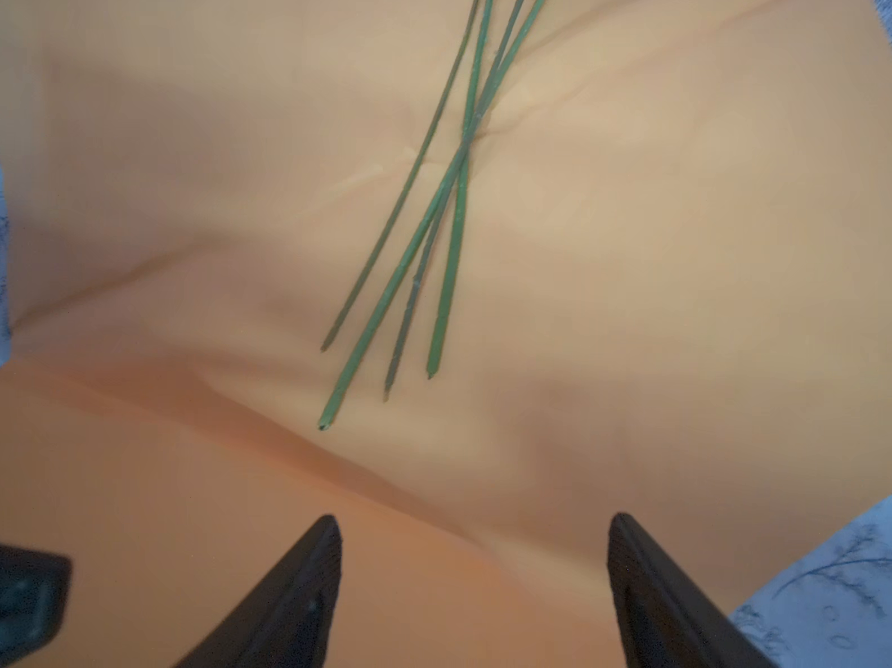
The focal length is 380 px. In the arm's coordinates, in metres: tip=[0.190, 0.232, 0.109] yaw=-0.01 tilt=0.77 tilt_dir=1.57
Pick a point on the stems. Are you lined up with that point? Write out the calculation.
Stems: pixel (454, 258)
Spot straight below the gripper: (474, 492)
Offset right in the image ≈ -0.011 m
Offset up in the image ≈ 0.117 m
Image right, in the arm's axes = (cos(yaw), sin(yaw)) = (cos(-0.01), sin(-0.01)) = (1.000, -0.010)
Image up, in the arm's axes = (-sin(yaw), cos(yaw)) = (0.010, 1.000)
Move = offset right × image right + offset up × image up = -0.011 × (1.000, -0.010) + 0.117 × (0.010, 1.000) = (-0.010, 0.117) m
Target = tip + move = (0.190, 0.232) + (-0.010, 0.117) = (0.180, 0.349) m
Length of the move = √((-0.010)² + 0.117²) = 0.117 m
Lined up (within 0.02 m)? 0.117 ≥ 0.02, so no
